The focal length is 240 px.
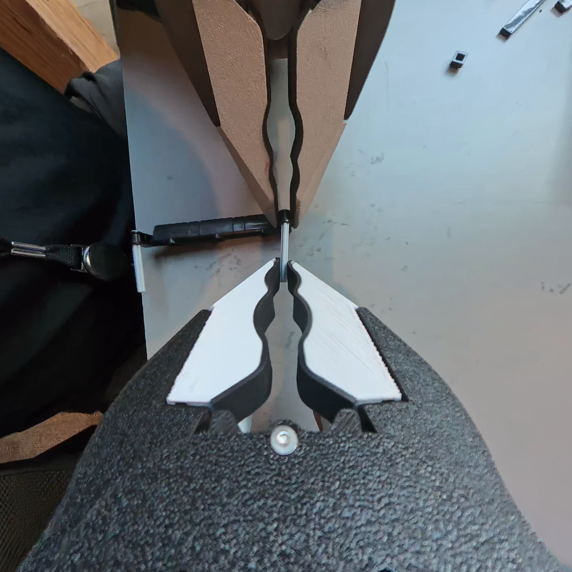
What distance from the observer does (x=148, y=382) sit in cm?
6.7

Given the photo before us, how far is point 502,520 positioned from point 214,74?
16.2cm

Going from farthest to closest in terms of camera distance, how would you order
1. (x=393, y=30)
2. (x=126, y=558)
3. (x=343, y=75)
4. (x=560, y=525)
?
(x=393, y=30)
(x=560, y=525)
(x=343, y=75)
(x=126, y=558)

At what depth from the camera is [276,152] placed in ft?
0.583

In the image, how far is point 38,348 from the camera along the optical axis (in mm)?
179

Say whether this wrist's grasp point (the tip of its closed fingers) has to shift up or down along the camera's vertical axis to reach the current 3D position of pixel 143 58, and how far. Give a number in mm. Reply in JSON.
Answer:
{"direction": "up", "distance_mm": 169}

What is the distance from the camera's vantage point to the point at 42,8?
1.706ft

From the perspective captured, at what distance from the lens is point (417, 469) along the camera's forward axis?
0.155 ft

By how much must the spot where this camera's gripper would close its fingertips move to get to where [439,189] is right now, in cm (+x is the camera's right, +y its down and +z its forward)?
(10.6, -5.2, 1.1)

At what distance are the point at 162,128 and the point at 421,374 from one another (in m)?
0.233

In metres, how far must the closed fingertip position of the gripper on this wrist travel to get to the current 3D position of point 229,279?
0.046

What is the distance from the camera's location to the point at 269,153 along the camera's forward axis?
0.405ft

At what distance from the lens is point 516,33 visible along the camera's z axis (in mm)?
167

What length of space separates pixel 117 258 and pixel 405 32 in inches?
10.93

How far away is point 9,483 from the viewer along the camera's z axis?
0.634 feet

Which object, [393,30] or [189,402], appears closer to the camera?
[189,402]

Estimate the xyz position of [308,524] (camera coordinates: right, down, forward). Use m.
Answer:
(0.004, 0.040, 0.041)

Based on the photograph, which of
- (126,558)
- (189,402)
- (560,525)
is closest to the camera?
(126,558)

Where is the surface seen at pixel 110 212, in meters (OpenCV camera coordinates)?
(-0.159, -0.067, 0.217)

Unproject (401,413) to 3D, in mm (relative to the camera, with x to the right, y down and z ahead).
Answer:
(29, 32, 61)

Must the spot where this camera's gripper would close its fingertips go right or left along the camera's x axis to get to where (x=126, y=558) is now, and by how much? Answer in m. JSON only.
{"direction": "left", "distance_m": 0.024}

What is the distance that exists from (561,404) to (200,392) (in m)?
0.213

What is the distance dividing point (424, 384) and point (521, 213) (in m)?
0.165

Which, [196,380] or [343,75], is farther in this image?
[343,75]

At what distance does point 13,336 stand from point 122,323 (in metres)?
0.087

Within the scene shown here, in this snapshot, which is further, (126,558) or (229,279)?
(229,279)

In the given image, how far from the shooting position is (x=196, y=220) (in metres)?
0.179
